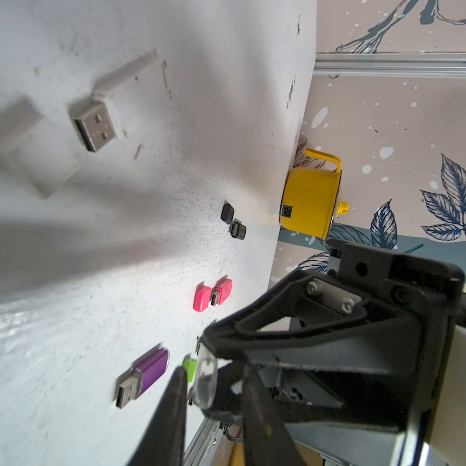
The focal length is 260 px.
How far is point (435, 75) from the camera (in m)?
0.685
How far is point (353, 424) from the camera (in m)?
0.101
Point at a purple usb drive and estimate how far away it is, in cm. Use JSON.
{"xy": [146, 372], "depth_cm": 16.4}
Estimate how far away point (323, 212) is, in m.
0.614
